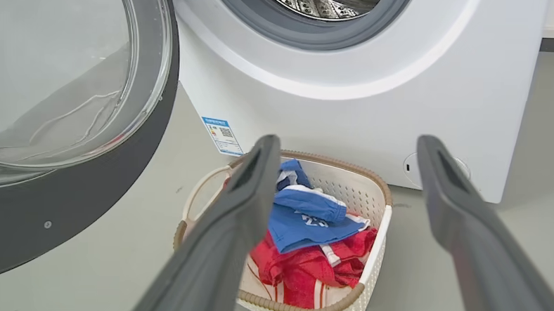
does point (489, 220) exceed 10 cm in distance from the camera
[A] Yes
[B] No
[B] No
